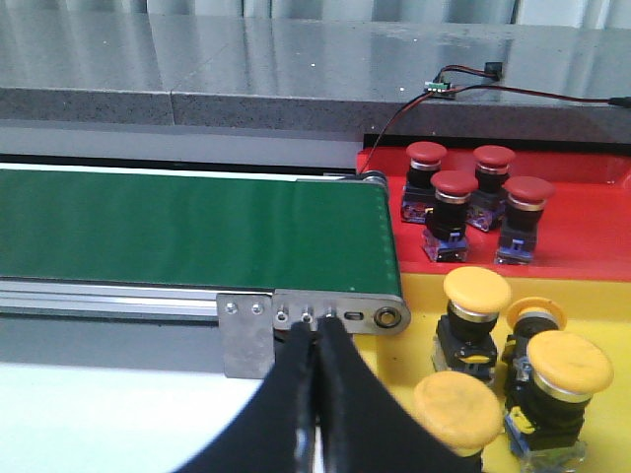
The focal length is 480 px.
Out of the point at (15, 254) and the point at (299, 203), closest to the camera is the point at (15, 254).
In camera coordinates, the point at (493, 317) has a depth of 0.271 m.
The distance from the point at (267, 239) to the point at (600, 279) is 0.244 m.
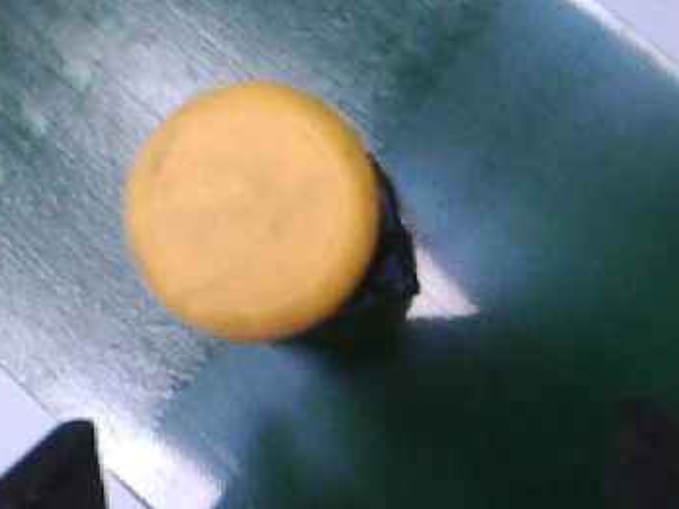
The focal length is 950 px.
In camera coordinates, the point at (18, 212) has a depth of 0.214 m.
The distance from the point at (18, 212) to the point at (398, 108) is 0.087 m.
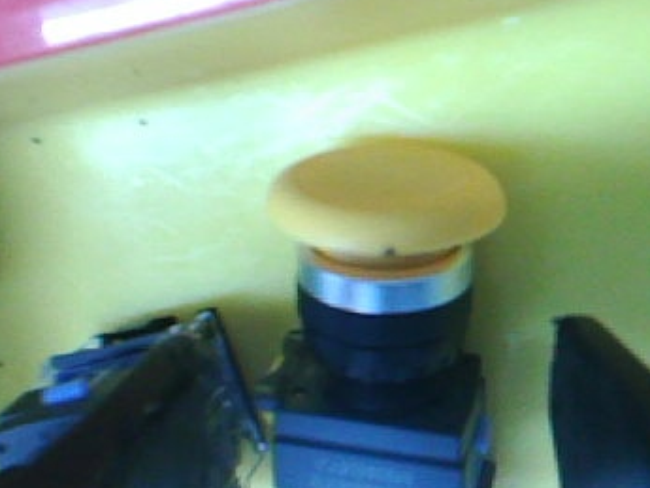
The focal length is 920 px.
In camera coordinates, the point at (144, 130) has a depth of 0.180 m.
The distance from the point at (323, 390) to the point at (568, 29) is 0.073 m.
